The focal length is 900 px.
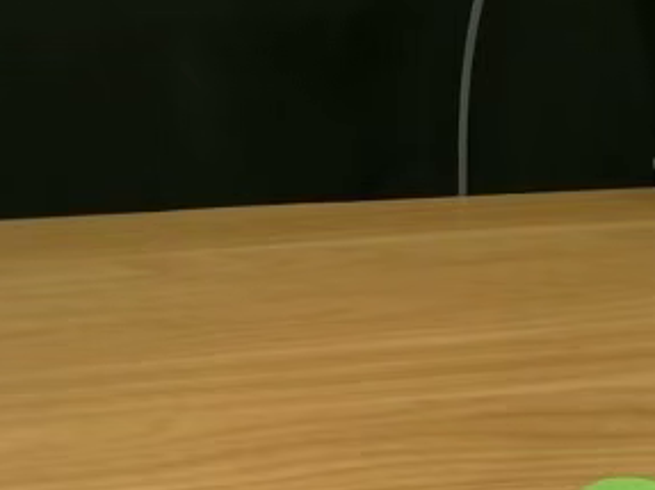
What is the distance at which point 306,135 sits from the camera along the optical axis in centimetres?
69.0

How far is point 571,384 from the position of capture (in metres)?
0.40

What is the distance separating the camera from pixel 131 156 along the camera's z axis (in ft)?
2.26

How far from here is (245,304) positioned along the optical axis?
0.49 meters

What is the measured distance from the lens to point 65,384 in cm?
42.1

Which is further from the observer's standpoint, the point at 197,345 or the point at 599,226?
the point at 599,226

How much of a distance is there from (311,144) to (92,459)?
14.73 inches

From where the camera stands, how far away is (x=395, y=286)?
50.1 centimetres

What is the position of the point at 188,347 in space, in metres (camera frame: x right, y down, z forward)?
(-0.069, 0.052, 0.449)

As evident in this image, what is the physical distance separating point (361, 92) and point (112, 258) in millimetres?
235

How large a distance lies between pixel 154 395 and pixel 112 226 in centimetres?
21.5

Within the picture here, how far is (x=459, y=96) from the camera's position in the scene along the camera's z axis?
2.236ft

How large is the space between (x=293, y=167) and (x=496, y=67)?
169mm

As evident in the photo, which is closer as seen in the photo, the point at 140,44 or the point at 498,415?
the point at 498,415

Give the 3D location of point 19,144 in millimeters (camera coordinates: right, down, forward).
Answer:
(-227, -72, 683)

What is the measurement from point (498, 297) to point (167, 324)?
0.18 meters

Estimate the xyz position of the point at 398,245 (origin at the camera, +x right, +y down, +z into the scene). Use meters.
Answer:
(0.044, 0.001, 0.551)

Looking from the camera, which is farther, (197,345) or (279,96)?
(279,96)

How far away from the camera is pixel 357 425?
0.38m

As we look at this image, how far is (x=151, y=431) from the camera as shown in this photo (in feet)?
1.25

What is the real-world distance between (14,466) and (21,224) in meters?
0.28

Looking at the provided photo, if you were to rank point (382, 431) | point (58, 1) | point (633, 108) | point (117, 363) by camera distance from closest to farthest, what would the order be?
point (382, 431) → point (117, 363) → point (58, 1) → point (633, 108)

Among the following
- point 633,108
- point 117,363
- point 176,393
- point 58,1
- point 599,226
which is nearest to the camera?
point 176,393
